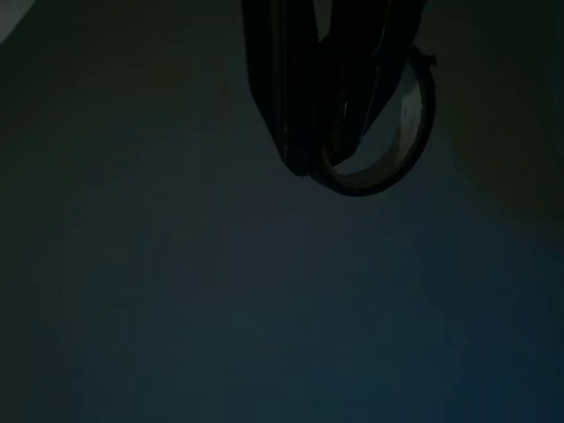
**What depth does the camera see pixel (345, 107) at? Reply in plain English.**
The range from the camera to pixel (345, 107) is 3 inches.

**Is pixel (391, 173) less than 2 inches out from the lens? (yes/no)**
No

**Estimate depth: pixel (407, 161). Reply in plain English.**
Pixel (407, 161) is at a depth of 4 inches.

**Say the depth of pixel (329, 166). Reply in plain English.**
From the look of it, pixel (329, 166) is 3 inches from the camera.

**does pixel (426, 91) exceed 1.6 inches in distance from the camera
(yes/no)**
Yes

